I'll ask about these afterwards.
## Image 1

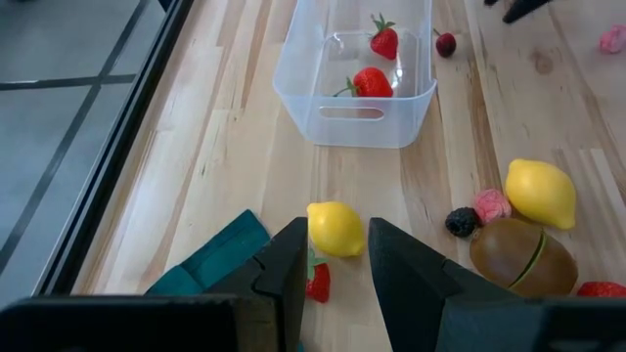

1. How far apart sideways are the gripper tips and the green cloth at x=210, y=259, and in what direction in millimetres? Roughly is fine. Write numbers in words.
Left: one hundred nine millimetres
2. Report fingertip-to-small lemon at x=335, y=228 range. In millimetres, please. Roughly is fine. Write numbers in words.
One hundred fifty-two millimetres
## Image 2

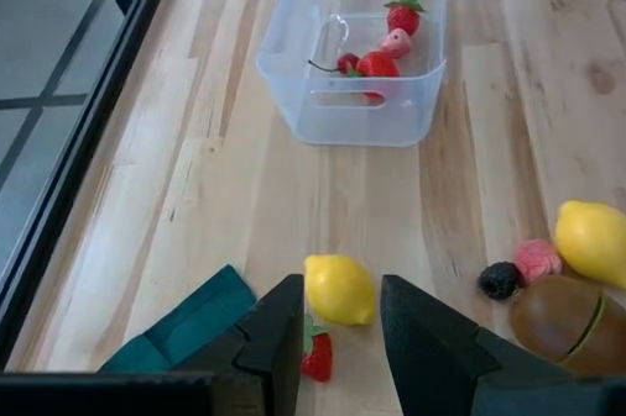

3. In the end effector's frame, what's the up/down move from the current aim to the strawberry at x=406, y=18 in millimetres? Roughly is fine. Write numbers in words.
Up: one hundred twelve millimetres
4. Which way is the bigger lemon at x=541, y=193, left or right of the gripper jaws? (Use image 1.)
Right
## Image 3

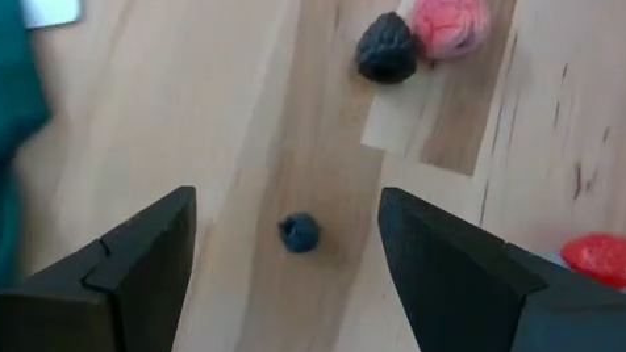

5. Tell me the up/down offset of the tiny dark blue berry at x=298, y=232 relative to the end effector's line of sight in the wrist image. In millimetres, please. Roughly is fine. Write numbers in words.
Down: thirty-three millimetres
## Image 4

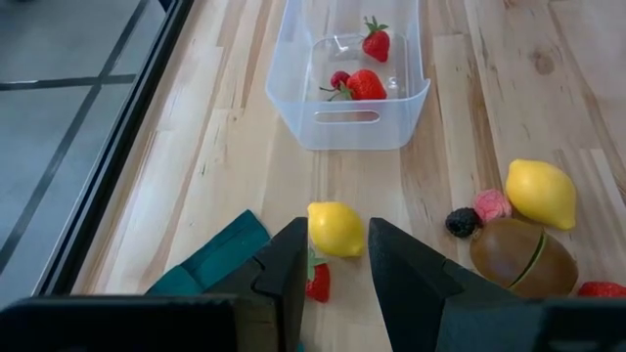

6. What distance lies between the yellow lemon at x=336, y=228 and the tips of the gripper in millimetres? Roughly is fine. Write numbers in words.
One hundred fifty-two millimetres
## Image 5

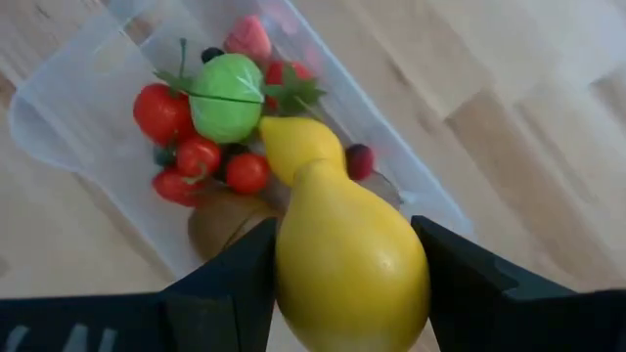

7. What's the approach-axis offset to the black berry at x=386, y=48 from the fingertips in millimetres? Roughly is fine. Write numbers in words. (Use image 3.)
Sixty-one millimetres
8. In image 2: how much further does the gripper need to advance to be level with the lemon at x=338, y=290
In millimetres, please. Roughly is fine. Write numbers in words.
One hundred thirty-three millimetres
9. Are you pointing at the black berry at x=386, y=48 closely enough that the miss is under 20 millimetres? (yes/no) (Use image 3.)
No
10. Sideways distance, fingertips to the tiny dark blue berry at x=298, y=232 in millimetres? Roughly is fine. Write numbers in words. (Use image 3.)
Right: four millimetres
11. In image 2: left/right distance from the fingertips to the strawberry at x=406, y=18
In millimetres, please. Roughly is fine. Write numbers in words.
Right: seventy-eight millimetres
